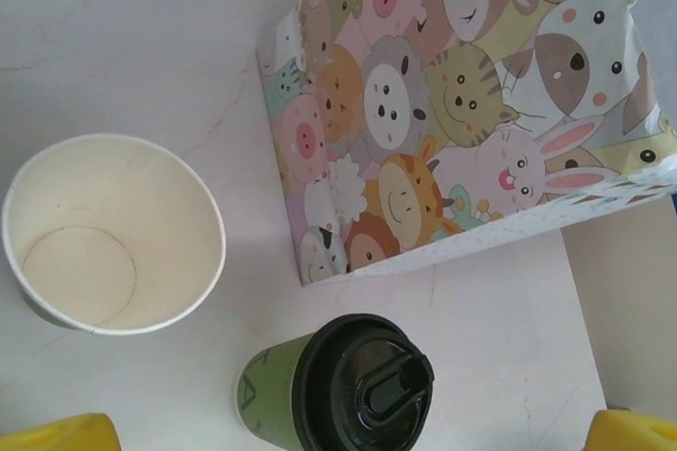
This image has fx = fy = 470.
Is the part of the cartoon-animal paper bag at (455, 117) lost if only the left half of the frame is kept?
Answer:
yes
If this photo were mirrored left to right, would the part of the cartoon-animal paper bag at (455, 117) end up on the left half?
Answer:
yes
